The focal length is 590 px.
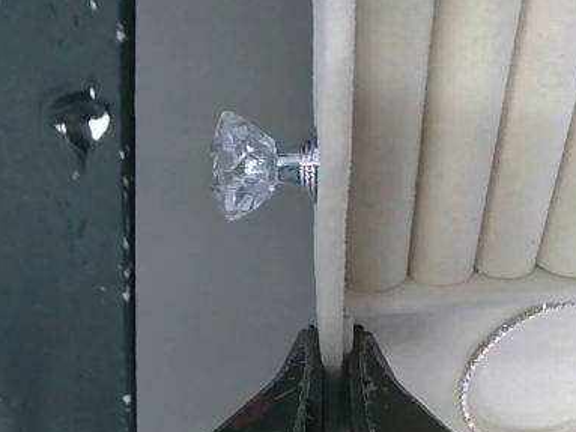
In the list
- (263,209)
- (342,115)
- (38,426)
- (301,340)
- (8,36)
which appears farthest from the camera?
(38,426)

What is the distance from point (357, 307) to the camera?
13.4cm

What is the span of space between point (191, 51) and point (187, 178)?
1.65 inches

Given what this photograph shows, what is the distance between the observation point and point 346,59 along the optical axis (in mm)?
90

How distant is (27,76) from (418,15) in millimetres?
128

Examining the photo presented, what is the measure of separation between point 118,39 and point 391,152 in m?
0.102

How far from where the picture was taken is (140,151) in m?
0.202

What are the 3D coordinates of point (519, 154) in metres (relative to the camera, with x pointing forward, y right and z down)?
(0.122, 0.049, -0.013)

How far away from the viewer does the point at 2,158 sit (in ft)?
0.655

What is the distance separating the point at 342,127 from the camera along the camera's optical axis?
0.094m

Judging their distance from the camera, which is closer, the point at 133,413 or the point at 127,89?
the point at 127,89

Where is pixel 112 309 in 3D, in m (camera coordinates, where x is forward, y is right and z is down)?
(0.229, -0.066, 0.036)

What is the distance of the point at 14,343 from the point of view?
234 millimetres

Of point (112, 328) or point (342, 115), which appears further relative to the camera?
point (112, 328)

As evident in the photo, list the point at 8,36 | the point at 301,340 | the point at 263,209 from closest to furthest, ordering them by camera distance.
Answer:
the point at 301,340 → the point at 8,36 → the point at 263,209

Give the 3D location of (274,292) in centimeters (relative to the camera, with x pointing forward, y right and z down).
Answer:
(22.8, -0.5, 3.0)

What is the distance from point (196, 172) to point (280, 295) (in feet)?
0.190

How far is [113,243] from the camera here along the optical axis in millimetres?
216

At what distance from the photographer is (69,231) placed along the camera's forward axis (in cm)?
21.3

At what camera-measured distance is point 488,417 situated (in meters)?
0.169

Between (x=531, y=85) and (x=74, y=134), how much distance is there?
142 millimetres

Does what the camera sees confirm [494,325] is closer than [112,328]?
Yes

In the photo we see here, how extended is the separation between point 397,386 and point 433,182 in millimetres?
47
